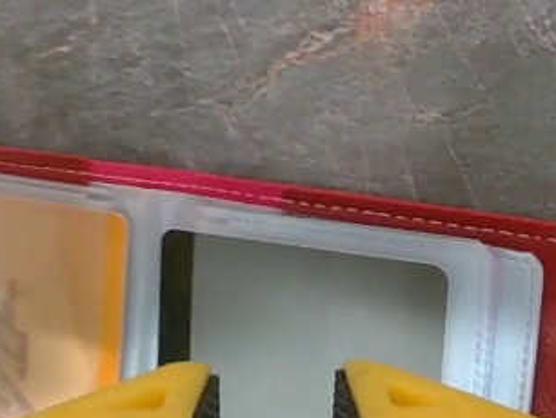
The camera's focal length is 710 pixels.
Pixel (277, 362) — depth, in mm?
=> Around 136 mm.
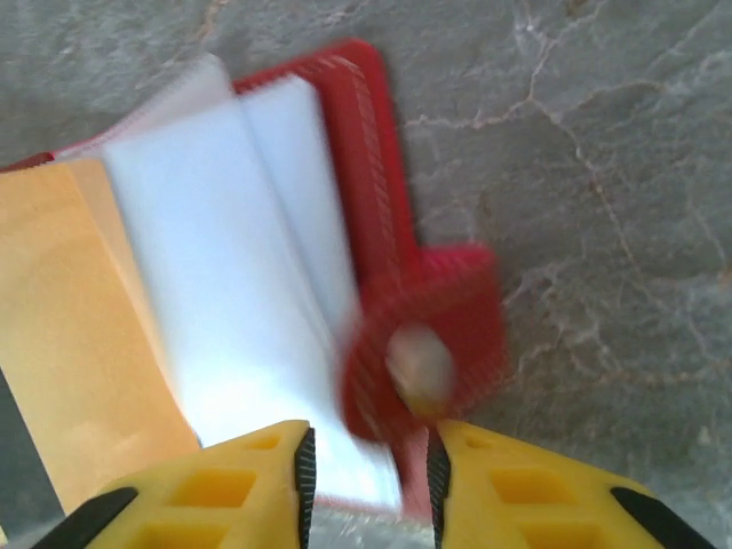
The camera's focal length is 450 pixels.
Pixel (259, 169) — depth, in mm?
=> Around 92 mm.
